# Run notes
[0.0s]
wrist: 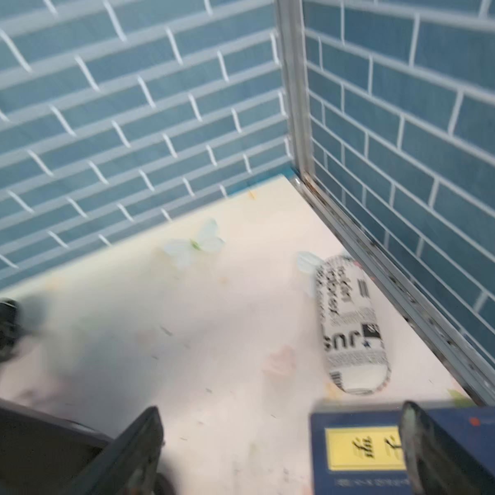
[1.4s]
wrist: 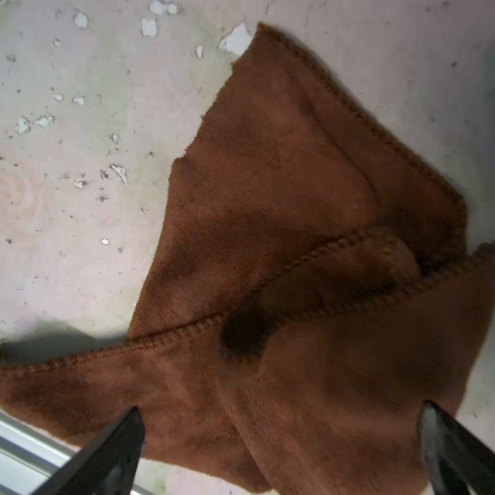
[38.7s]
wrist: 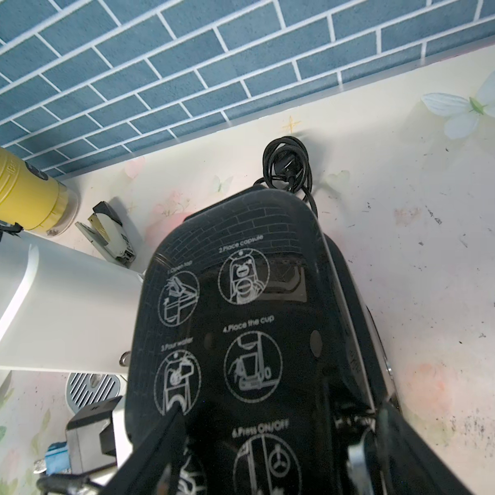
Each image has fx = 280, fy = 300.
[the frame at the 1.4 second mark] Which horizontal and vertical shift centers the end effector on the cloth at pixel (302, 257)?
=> right: 1.3 cm and up: 2.7 cm
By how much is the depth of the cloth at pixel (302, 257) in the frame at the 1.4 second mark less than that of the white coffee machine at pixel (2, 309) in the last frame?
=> 9.8 cm
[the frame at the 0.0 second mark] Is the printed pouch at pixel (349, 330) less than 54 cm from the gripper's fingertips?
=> yes
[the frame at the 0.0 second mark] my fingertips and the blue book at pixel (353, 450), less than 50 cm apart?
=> yes
